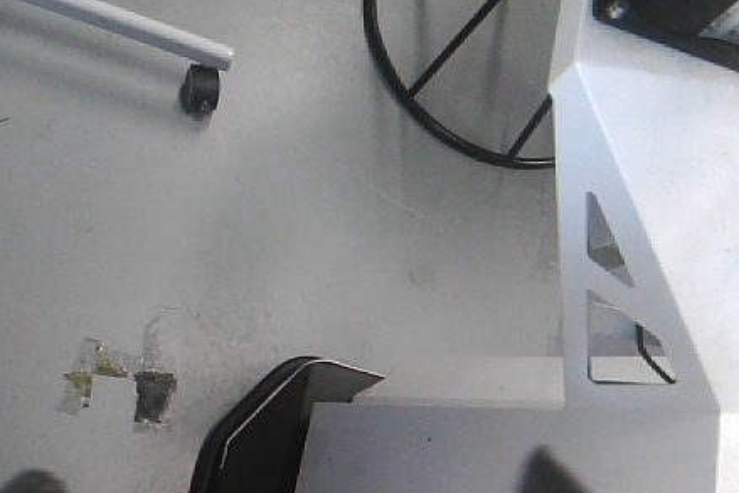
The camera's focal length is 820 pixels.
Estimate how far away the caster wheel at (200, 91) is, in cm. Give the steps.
Physical size ≈ 6.2 cm
Opposite edges: (200, 66), (200, 113)
Size in pixels = 113 - 66 = 47 px
Distance from the camera = focal length * physical size / size in pixels = 820 * 6.2 / 47 = 108.2 cm
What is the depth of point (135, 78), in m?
1.125
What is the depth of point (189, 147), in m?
1.124
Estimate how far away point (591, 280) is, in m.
0.463
